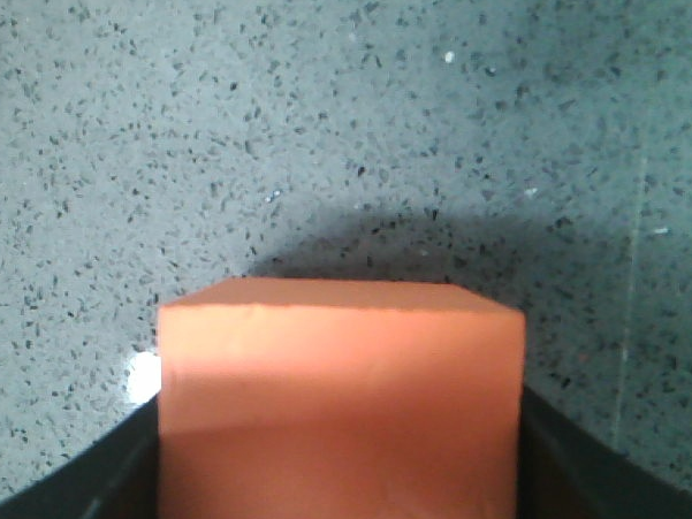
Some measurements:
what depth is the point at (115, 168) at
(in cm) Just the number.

16.1

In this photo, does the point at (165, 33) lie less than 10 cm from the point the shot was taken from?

No.

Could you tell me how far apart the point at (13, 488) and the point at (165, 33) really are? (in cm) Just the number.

13.9

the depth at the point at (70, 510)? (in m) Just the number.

0.066

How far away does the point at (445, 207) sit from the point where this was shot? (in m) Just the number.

0.151

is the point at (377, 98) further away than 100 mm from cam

Yes.

